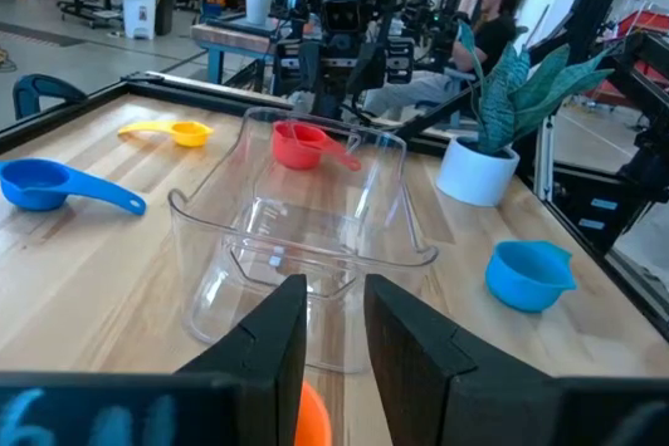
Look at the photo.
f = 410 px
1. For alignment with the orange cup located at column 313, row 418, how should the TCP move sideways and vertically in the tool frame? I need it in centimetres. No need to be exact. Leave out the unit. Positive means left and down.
1, 11
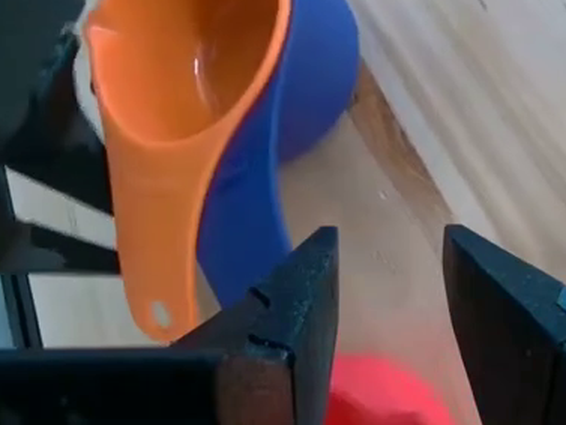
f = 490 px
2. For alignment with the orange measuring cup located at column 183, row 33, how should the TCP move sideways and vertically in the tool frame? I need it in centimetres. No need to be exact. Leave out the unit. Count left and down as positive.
7, -4
